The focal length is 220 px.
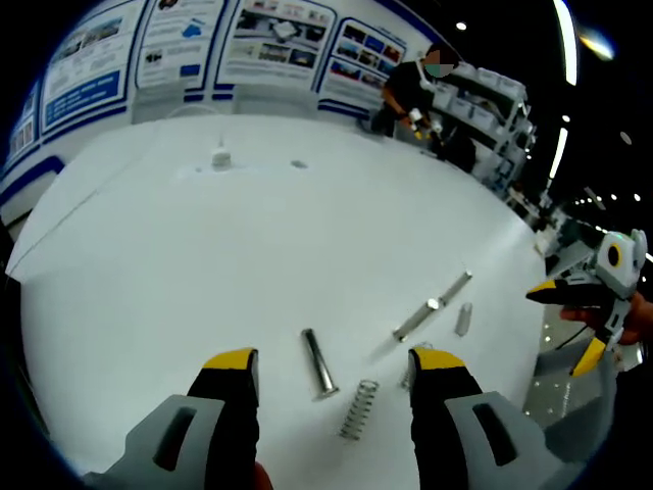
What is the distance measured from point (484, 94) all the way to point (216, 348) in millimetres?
3140

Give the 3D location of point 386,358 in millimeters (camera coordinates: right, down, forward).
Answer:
(53, 103, 181)

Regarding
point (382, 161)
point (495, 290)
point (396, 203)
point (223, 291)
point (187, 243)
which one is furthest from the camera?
point (382, 161)

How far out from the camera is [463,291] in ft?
0.947

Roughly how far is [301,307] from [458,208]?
1.999ft

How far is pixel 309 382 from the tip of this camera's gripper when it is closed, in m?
0.061

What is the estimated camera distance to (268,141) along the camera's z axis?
0.522 meters

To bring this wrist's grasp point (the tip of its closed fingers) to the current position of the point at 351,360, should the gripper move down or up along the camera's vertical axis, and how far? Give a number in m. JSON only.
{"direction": "down", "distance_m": 0.039}

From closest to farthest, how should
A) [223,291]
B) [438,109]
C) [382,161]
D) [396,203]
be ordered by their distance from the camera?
1. [223,291]
2. [396,203]
3. [382,161]
4. [438,109]

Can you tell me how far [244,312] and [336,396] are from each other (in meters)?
0.107

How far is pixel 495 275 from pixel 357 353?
37.9 cm

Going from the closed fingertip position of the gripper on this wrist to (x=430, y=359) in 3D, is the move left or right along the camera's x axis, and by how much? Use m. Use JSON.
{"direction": "right", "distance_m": 0.044}

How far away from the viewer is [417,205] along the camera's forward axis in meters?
0.474

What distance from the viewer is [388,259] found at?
29.0 cm

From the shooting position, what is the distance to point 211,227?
238 millimetres

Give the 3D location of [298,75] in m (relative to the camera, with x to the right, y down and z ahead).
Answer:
(-0.300, -1.670, 1.559)

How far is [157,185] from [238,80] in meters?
1.823

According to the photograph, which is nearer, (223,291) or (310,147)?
(223,291)

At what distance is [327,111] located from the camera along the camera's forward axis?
2.018 metres

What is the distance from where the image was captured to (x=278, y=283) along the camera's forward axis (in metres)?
0.212

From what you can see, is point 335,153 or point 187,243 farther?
point 335,153

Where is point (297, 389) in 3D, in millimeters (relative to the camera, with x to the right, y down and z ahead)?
(-25, 109, 142)

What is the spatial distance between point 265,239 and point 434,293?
0.757 feet

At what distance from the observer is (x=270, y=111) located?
827 mm

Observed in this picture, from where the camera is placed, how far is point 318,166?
0.465m

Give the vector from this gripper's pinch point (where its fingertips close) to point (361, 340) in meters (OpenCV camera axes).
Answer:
(0.027, 0.027, 0.075)

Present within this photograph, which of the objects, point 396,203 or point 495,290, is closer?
point 495,290
